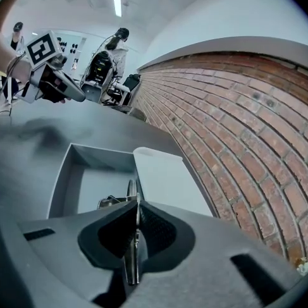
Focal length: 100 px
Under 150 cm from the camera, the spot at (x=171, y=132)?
Yep

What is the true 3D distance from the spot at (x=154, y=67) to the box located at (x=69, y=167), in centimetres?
Roughly 224.0 cm

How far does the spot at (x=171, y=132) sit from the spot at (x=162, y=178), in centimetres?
Roughly 56.7 cm

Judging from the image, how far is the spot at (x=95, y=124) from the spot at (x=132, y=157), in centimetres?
Roughly 21.4 cm

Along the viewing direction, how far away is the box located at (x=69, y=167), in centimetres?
Roughly 12.9 cm

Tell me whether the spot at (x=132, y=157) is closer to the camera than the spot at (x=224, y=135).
Yep

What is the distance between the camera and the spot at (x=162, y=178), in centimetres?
Roughly 16.9 cm

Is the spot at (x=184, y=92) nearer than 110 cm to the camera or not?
Yep

